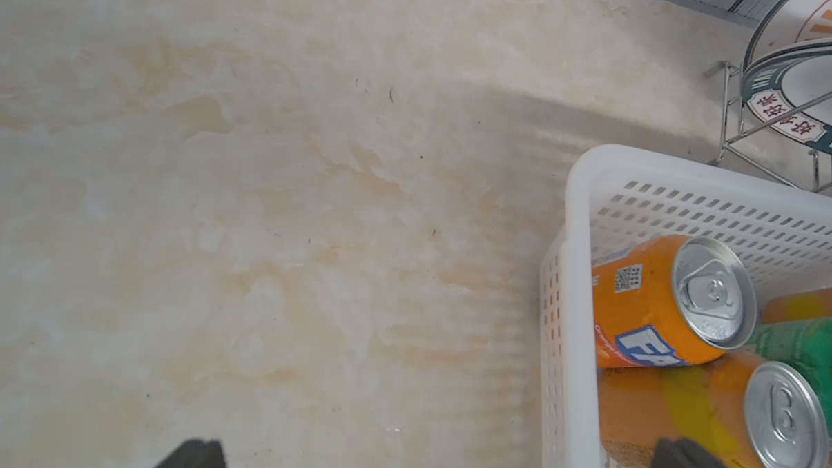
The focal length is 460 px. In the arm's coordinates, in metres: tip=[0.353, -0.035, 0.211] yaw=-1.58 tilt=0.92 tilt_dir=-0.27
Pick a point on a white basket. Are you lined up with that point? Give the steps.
White basket: at (806, 241)
Where the gripper would land if it went straight down: (314, 414)
Offset right in the image ≈ 0.328 m
Offset up in the image ≈ 0.102 m
Image right, in the arm's axes = (cos(yaw), sin(yaw)) = (cos(-1.58), sin(-1.58)) = (-0.009, -1.000)
Image up, in the arm's axes = (-sin(yaw), cos(yaw)) = (1.000, -0.009)
Move = offset right × image right + offset up × image up = 0.328 × (-0.009, -1.000) + 0.102 × (1.000, -0.009) = (0.099, -0.329) m
Goal = tip + move = (0.353, -0.035) + (0.099, -0.329) = (0.452, -0.364) m
Distance to move = √(0.099² + (-0.329)²) = 0.344 m
Lined up (within 0.02 m)? 0.344 ≥ 0.02, so no
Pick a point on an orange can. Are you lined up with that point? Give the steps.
Orange can: at (673, 290)
Where the gripper would land if it went straight down: (314, 414)
Offset right in the image ≈ 0.157 m
Offset up in the image ≈ 0.052 m
Image right, in the arm's axes = (cos(yaw), sin(yaw)) = (cos(-1.58), sin(-1.58)) = (-0.009, -1.000)
Image up, in the arm's axes = (-sin(yaw), cos(yaw)) = (1.000, -0.009)
Move = offset right × image right + offset up × image up = 0.157 × (-0.009, -1.000) + 0.052 × (1.000, -0.009) = (0.051, -0.157) m
Goal = tip + move = (0.353, -0.035) + (0.051, -0.157) = (0.404, -0.192) m
Distance to move = √(0.051² + (-0.157)²) = 0.165 m
Lined up (within 0.02 m)? 0.165 ≥ 0.02, so no
